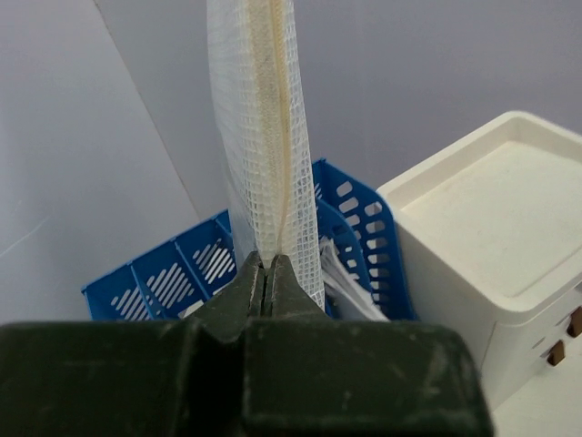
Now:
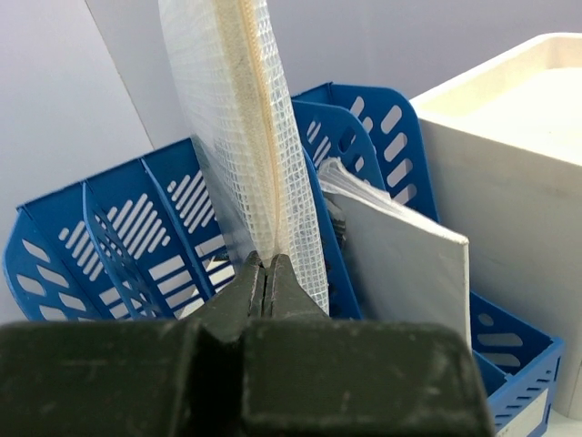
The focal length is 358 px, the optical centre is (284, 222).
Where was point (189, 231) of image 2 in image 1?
[208, 282]
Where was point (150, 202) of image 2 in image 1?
[179, 267]
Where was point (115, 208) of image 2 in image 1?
[153, 277]
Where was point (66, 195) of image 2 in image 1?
[117, 275]
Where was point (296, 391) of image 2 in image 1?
on the gripper
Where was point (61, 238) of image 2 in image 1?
[112, 303]
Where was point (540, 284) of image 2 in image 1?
hidden
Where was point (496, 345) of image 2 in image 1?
hidden
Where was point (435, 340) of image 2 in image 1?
on the gripper
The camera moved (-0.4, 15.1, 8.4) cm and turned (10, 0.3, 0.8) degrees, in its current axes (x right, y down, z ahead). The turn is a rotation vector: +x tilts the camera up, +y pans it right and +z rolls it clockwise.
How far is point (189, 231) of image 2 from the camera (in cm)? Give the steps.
Match in image 1: (208, 282)
Lens distortion: small
With the camera's turn undone = (208, 282) rotated by (-10, -0.3, -0.8) degrees = (204, 350)
Shift in y = 350 - 231 = 119 px
Pixels from centre = 350 - 222 = 128 px
Depth = (focal length · move down - pixels from centre · move ahead) / shift = (358 · 15.1 - 128 · 8.4) / 119 = (5405.8 - 1075.2) / 119 = 4330.6 / 119 = 36.4 cm
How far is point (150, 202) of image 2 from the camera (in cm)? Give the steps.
Match in image 1: (179, 267)
Lens distortion: small
With the camera's turn undone = (179, 267) rotated by (-10, -0.3, -0.8) degrees = (174, 334)
Shift in y = 334 - 202 = 132 px
Pixels from centre = 334 - 222 = 112 px
Depth = (focal length · move down - pixels from centre · move ahead) / shift = (358 · 15.1 - 112 · 8.4) / 132 = (5405.8 - 940.8) / 132 = 4465 / 132 = 33.8 cm
